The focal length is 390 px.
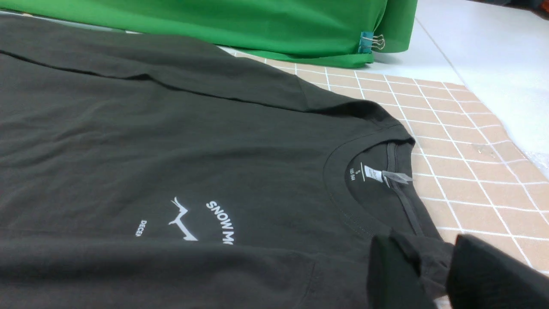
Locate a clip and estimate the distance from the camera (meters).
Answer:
(371, 42), 0.616 meters

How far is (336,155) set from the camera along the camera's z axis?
0.410 m

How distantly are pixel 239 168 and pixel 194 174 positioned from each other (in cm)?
4.4

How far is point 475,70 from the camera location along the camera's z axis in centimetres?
68.9

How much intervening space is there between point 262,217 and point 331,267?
7.0cm

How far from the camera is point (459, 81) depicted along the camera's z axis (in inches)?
25.10

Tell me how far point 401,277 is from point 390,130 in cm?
38.9

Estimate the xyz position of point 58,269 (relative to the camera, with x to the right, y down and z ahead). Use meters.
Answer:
(-0.141, 0.074, 0.258)

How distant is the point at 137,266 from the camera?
26.7 cm

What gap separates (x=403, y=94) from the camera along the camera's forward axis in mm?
570

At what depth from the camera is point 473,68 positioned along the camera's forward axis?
0.696 metres

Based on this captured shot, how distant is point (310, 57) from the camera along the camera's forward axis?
2.051 feet

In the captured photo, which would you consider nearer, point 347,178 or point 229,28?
point 347,178

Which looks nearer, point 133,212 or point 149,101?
point 133,212

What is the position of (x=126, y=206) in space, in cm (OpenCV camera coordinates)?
(-11.7, 3.9, 31.3)

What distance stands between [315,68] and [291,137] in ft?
0.706

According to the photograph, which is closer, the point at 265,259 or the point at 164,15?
the point at 265,259

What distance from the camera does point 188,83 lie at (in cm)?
49.6
